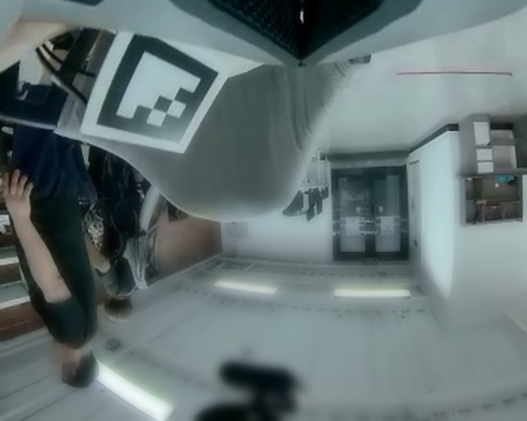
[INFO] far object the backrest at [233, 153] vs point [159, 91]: The backrest at [233, 153].
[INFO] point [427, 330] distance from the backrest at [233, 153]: 3.7 metres.
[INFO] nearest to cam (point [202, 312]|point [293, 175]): Point [293, 175].
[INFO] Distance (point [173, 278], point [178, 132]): 5.0 metres.
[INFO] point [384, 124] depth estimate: 2.3 metres.
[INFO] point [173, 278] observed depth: 4.5 metres.
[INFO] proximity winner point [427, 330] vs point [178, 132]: Point [178, 132].
